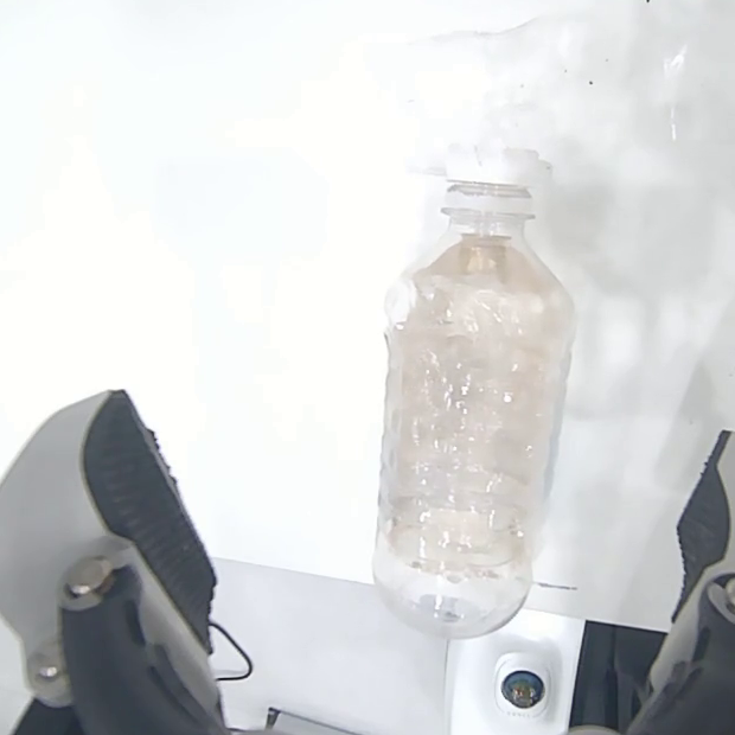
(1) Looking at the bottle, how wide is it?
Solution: 6.2 cm.
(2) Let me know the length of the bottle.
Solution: 17.5 cm.
